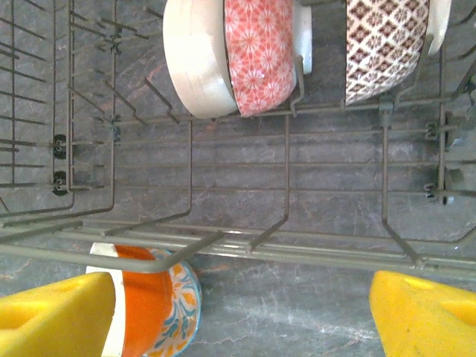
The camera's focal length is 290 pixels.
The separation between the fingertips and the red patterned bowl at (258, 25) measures 16.4cm.
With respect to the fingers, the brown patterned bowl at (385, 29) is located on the right.
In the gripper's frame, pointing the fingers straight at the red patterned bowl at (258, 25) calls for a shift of 1.1cm right and 7.8cm up.
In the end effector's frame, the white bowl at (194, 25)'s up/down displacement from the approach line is 7.9cm up.
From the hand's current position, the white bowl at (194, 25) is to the left.
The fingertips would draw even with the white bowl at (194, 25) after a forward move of 16.9cm.
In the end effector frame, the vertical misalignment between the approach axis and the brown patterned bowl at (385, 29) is 7.6cm up.
